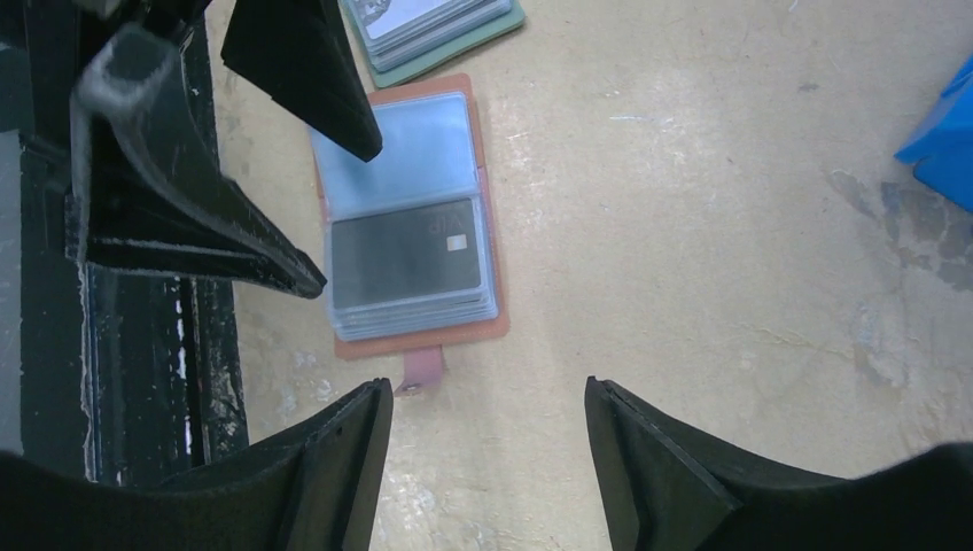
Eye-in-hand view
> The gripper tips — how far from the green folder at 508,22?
25.0 cm
